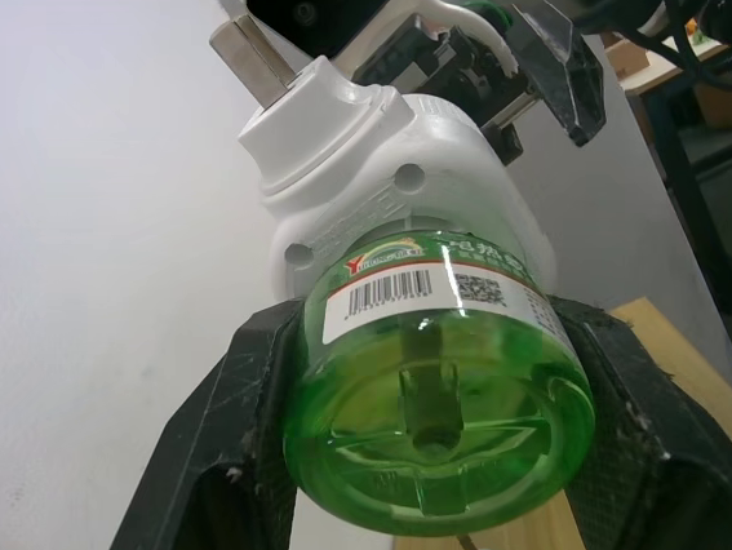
is the spot at pixel column 475, row 447 more distant from the lens than the spot at pixel column 262, row 151
(yes/no)

No

Measure the straight-line distance from the spot at pixel column 447, row 416 to the spot at pixel column 486, row 341.

0.013 m

Which has the larger distance to the camera, the spot at pixel column 474, row 404 or the spot at pixel column 4, row 434?

The spot at pixel column 4, row 434

Could you estimate how far the spot at pixel column 447, row 416 is from the camera?

0.070 m

